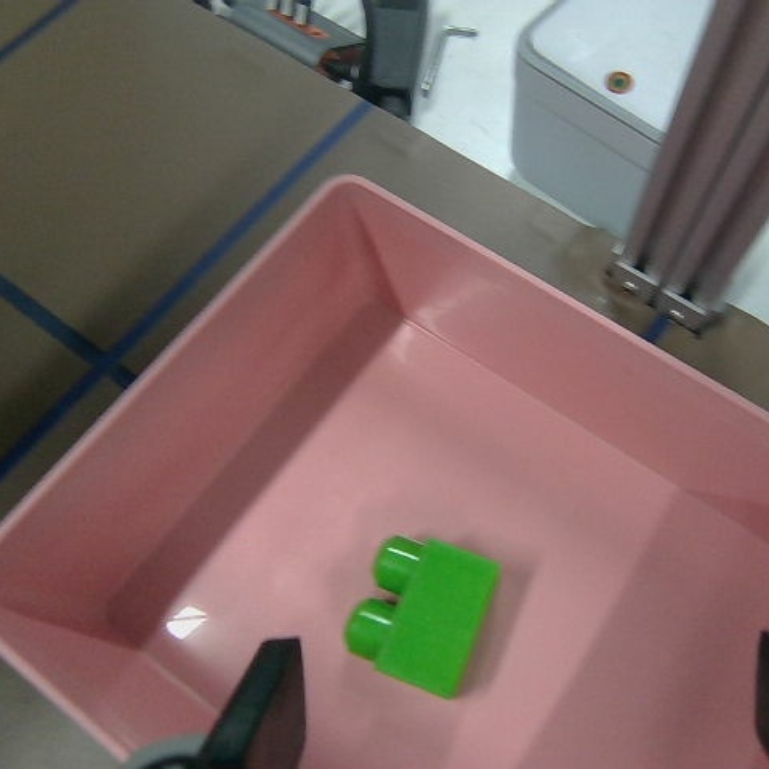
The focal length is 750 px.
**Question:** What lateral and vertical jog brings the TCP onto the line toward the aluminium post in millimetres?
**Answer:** right 103; up 138

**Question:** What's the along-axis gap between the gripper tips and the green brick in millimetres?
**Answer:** 172

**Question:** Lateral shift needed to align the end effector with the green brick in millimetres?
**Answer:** left 34

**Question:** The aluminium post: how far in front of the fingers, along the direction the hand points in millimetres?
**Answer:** 157

